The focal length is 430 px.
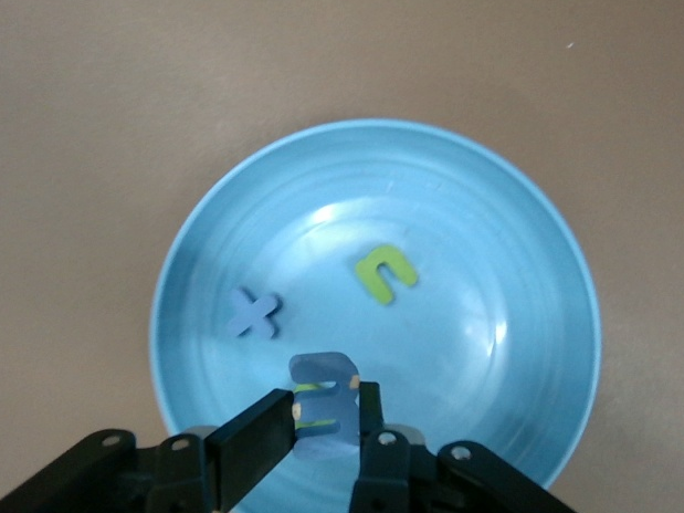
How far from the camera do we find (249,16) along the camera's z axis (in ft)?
0.692

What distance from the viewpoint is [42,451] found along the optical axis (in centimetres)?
22.7

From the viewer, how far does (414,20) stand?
206 millimetres

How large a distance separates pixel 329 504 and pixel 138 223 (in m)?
0.169

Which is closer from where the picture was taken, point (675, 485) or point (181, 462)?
point (181, 462)

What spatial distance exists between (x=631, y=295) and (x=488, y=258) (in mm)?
75

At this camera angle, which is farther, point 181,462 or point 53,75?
point 53,75

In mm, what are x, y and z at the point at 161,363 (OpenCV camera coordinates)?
(-83, 49, 196)

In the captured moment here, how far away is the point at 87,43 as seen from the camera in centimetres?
21.6

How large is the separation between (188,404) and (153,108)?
14.7 centimetres

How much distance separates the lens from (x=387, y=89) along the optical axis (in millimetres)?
209

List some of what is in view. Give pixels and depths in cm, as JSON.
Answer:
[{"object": "blue plate", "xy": [522, 211], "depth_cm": 19.0}, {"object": "blue letter", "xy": [323, 379], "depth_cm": 15.2}, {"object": "green letter", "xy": [370, 275], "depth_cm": 20.5}]

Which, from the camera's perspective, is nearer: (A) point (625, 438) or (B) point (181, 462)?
(B) point (181, 462)

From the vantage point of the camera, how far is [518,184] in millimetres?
183

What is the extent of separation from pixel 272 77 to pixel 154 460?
175 millimetres

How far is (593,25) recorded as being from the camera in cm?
20.2

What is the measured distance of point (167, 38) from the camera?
8.42 inches

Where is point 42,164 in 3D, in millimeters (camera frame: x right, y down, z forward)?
(-154, -47, 220)
